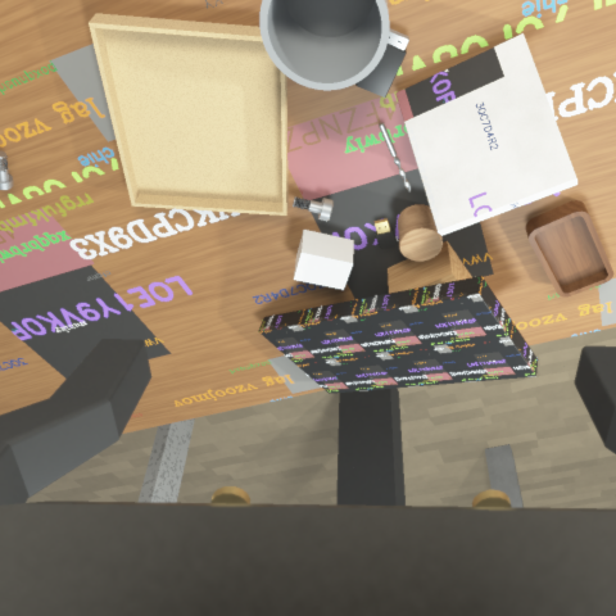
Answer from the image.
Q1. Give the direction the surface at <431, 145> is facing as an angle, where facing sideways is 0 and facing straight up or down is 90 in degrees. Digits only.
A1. 33

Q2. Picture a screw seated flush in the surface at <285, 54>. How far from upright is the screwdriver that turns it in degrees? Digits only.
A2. 89

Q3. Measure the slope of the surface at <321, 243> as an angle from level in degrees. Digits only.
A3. 90

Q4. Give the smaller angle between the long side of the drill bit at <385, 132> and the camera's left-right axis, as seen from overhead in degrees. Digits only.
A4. 64

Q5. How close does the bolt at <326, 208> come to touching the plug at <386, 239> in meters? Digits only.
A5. 0.04

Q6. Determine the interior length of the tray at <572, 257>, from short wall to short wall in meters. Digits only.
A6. 0.09

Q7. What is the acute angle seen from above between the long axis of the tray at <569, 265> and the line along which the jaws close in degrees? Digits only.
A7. 58

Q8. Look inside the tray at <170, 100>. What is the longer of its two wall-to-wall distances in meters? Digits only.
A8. 0.14

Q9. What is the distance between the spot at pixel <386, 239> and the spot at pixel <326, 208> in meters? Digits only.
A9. 0.07

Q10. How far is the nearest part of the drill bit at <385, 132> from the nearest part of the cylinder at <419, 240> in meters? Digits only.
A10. 0.02

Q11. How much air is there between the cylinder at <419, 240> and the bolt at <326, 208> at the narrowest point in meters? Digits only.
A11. 0.06

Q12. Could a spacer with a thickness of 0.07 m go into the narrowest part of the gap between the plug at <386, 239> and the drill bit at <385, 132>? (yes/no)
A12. no

